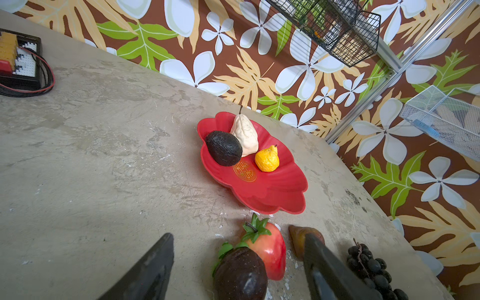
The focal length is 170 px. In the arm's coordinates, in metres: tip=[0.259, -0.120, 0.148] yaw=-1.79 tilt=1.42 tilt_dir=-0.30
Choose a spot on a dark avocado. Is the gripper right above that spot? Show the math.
Dark avocado: pixel (224, 146)
Where the gripper would land: below the image
Offset right in the image ≈ 0.018 m
Offset up in the image ≈ 0.207 m
Image right, in the arm's axes = (cos(yaw), sin(yaw)) = (cos(-1.79), sin(-1.79)) = (-0.217, -0.976)
Image up, in the arm's axes = (-sin(yaw), cos(yaw)) = (0.976, -0.217)
Move = offset right * image right + offset up * image up = 0.018 * (-0.217, -0.976) + 0.207 * (0.976, -0.217) = (0.198, -0.062) m
New position = tip + move = (0.259, -0.120) + (0.198, -0.062) = (0.457, -0.182) m
Distance to move = sqrt(0.198^2 + (-0.062)^2) = 0.207 m
Lined up (within 0.02 m)? 0.207 >= 0.02, so no
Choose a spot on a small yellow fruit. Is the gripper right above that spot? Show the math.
Small yellow fruit: pixel (267, 160)
Where the gripper would land: below the image
Offset right in the image ≈ 0.129 m
Offset up in the image ≈ 0.242 m
Image right, in the arm's axes = (cos(yaw), sin(yaw)) = (cos(-1.79), sin(-1.79)) = (-0.217, -0.976)
Image up, in the arm's axes = (-sin(yaw), cos(yaw)) = (0.976, -0.217)
Move = offset right * image right + offset up * image up = 0.129 * (-0.217, -0.976) + 0.242 * (0.976, -0.217) = (0.208, -0.178) m
New position = tip + move = (0.259, -0.120) + (0.208, -0.178) = (0.467, -0.298) m
Distance to move = sqrt(0.208^2 + (-0.178)^2) = 0.274 m
Lined up (within 0.02 m)? 0.274 >= 0.02, so no
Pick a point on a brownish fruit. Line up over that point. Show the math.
Brownish fruit: pixel (297, 231)
Where the gripper would land: below the image
Offset right in the image ≈ 0.178 m
Offset up in the image ≈ 0.107 m
Image right, in the arm's axes = (cos(yaw), sin(yaw)) = (cos(-1.79), sin(-1.79)) = (-0.217, -0.976)
Image up, in the arm's axes = (-sin(yaw), cos(yaw)) = (0.976, -0.217)
Move = offset right * image right + offset up * image up = 0.178 * (-0.217, -0.976) + 0.107 * (0.976, -0.217) = (0.066, -0.197) m
New position = tip + move = (0.259, -0.120) + (0.066, -0.197) = (0.325, -0.317) m
Distance to move = sqrt(0.066^2 + (-0.197)^2) = 0.208 m
Lined up already (within 0.02 m)? 0.208 >= 0.02, so no
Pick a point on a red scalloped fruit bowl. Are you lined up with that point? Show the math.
Red scalloped fruit bowl: pixel (270, 192)
Where the gripper would land: below the image
Offset right in the image ≈ 0.152 m
Offset up in the image ≈ 0.193 m
Image right, in the arm's axes = (cos(yaw), sin(yaw)) = (cos(-1.79), sin(-1.79)) = (-0.217, -0.976)
Image up, in the arm's axes = (-sin(yaw), cos(yaw)) = (0.976, -0.217)
Move = offset right * image right + offset up * image up = 0.152 * (-0.217, -0.976) + 0.193 * (0.976, -0.217) = (0.155, -0.190) m
New position = tip + move = (0.259, -0.120) + (0.155, -0.190) = (0.414, -0.310) m
Distance to move = sqrt(0.155^2 + (-0.190)^2) = 0.245 m
Lined up (within 0.02 m)? 0.245 >= 0.02, so no
